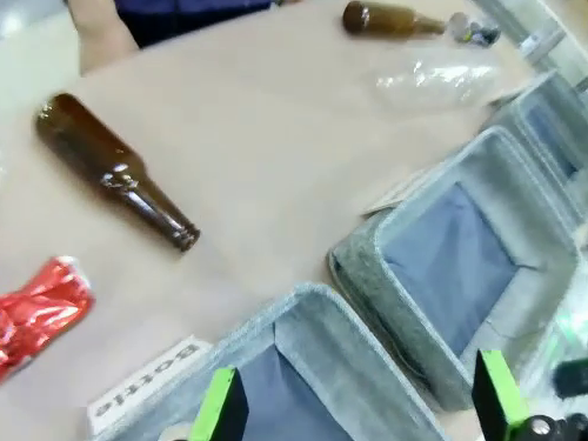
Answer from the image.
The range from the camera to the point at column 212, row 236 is 0.399m.
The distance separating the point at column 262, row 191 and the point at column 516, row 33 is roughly 3.339m.
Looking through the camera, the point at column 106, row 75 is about 0.428m away.
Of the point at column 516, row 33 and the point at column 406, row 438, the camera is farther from the point at column 516, row 33.
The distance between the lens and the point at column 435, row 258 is 0.485m.
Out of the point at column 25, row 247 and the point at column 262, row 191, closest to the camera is the point at column 25, row 247.
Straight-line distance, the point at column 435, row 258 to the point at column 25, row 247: 0.439m.
